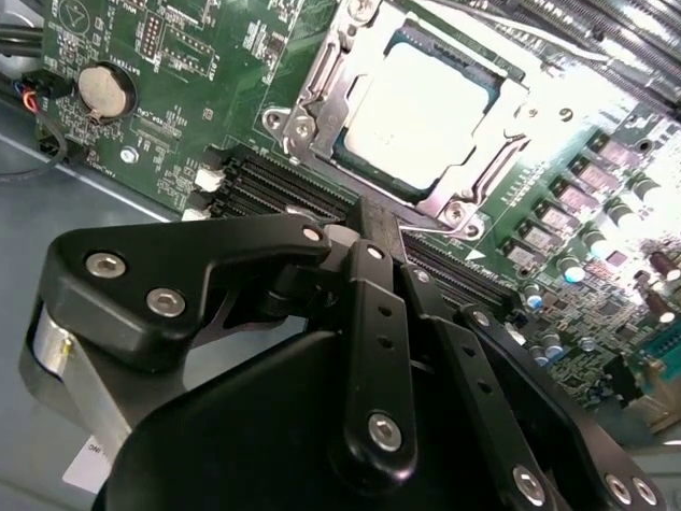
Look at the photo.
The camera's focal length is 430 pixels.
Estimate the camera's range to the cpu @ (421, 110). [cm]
~15.2 centimetres
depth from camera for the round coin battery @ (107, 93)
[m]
~0.168 metres
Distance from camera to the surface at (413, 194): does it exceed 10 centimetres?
Yep
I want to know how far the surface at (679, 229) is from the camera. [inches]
~6.7 inches
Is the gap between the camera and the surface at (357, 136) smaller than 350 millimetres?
Yep
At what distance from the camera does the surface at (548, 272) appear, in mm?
~188 millimetres
